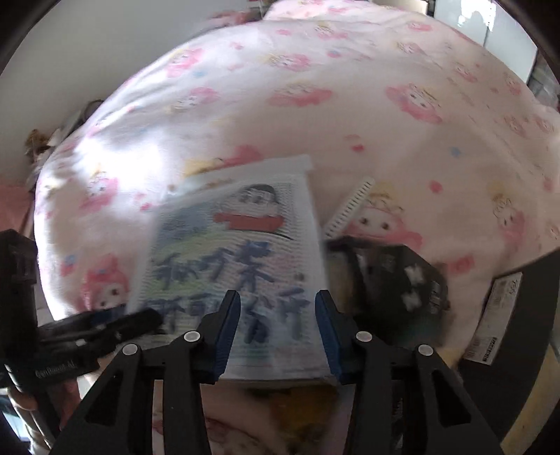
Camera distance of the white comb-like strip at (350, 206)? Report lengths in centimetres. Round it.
About 19 cm.
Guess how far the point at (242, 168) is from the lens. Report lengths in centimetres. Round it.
About 20 cm.
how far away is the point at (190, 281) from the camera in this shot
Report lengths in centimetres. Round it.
About 15 cm.
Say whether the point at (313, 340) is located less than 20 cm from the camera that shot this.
Yes.
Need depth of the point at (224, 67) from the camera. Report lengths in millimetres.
About 284 mm.
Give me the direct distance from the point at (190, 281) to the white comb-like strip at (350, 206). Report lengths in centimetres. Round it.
About 15 cm.
